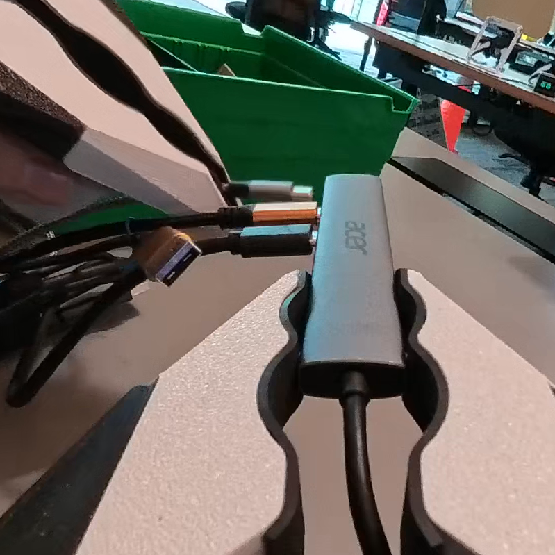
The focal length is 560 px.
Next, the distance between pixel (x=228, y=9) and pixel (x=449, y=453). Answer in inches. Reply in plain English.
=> As the crow flies, pixel (x=228, y=9) to pixel (x=449, y=453) is 168.5 in.
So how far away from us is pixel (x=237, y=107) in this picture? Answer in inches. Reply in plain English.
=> Pixel (x=237, y=107) has a depth from the camera of 13.8 in.
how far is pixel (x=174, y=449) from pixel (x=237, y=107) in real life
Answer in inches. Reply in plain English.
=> The straight-line distance between pixel (x=237, y=107) and pixel (x=174, y=449) is 11.7 in.
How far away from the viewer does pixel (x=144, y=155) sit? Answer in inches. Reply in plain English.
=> The camera is separated from pixel (x=144, y=155) by 7.1 in.
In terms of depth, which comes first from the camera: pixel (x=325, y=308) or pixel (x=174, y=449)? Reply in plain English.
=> In this photo, of pixel (x=325, y=308) and pixel (x=174, y=449), the one closer to the camera is pixel (x=174, y=449).
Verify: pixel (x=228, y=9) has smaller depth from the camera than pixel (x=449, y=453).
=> nope
